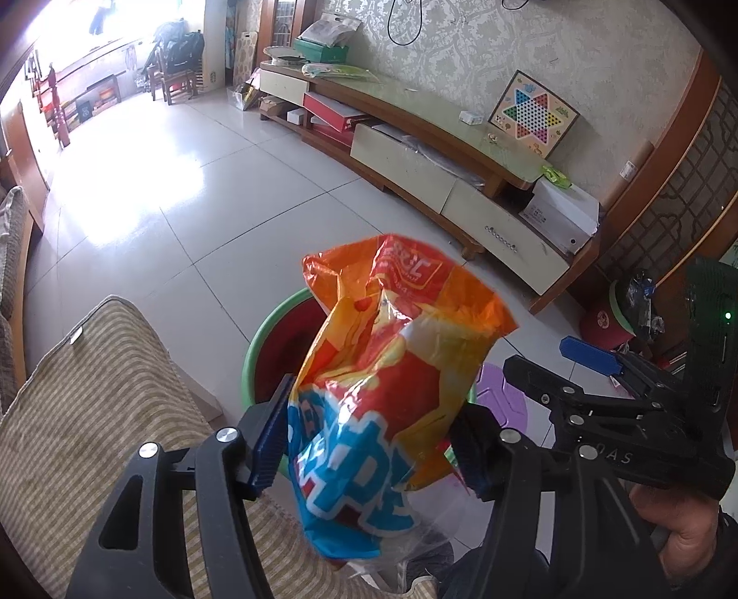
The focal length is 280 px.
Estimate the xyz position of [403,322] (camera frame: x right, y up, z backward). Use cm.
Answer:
(1.0, -0.3, -8.2)

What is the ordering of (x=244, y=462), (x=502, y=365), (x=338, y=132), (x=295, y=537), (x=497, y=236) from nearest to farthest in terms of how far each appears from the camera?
(x=244, y=462) < (x=295, y=537) < (x=502, y=365) < (x=497, y=236) < (x=338, y=132)

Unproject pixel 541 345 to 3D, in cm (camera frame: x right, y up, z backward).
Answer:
(62.4, -12.8, -89.3)

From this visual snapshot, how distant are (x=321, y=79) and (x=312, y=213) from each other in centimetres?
63.4

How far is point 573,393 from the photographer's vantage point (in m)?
0.11

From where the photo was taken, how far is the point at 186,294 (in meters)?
0.74

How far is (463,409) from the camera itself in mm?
90

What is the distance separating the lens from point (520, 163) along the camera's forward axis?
0.75 m

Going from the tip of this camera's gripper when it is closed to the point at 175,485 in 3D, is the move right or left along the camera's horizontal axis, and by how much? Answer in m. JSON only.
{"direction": "left", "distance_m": 0.056}

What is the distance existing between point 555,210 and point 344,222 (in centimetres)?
74.4

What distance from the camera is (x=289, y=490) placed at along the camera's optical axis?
534mm

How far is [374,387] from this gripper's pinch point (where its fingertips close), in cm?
6.0

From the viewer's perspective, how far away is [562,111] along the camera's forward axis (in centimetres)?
67.9

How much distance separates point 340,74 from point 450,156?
25.49 inches

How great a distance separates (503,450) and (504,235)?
946mm

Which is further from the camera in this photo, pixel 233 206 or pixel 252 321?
pixel 233 206

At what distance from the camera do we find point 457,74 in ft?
2.92

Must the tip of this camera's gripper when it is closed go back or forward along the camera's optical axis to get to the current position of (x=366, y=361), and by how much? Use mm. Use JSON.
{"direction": "back", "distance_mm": 43}

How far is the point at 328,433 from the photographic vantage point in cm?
7.5

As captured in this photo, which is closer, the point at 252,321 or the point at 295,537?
the point at 295,537

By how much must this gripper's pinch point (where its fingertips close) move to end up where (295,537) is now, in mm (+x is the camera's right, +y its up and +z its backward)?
(-69, -178, -66)

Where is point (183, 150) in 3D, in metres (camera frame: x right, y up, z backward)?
(-1.044, 0.899, -1.144)

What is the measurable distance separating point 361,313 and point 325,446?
0.04m

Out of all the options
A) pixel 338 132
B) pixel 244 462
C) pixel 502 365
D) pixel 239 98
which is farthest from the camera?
pixel 239 98

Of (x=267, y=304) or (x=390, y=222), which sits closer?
(x=267, y=304)

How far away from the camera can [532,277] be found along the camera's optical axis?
34.20 inches

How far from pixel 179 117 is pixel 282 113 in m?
1.02
